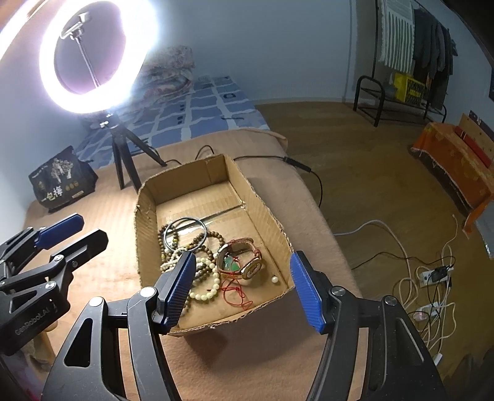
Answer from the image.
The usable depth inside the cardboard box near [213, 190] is 5 cm.
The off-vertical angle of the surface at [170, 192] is 10°.
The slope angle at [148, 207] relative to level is 81°.
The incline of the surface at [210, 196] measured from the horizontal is 2°.
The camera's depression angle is 47°.
